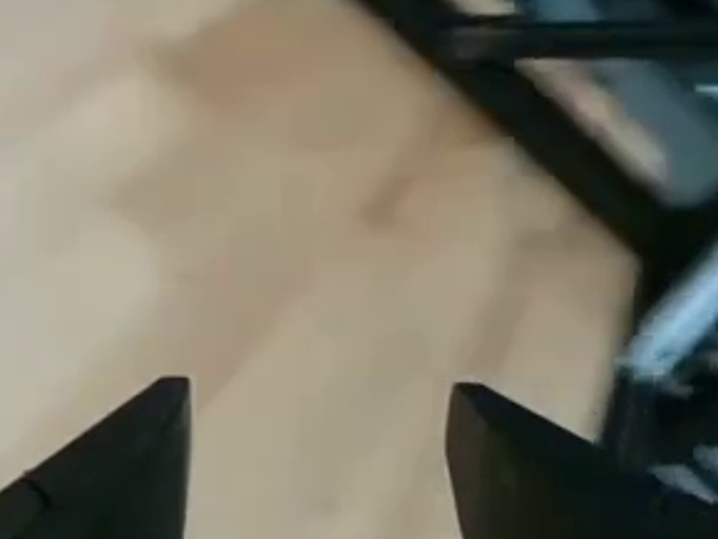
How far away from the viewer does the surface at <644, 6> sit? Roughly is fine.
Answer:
The surface at <644, 6> sits about 96 cm away.
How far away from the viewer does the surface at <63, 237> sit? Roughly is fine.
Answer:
The surface at <63, 237> sits about 34 cm away.
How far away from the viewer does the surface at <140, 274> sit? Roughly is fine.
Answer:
The surface at <140, 274> sits about 35 cm away.
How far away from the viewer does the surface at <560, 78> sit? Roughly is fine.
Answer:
The surface at <560, 78> sits about 69 cm away.
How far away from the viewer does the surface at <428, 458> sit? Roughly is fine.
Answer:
The surface at <428, 458> sits about 40 cm away.
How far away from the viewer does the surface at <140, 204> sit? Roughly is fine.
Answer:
The surface at <140, 204> sits about 37 cm away.
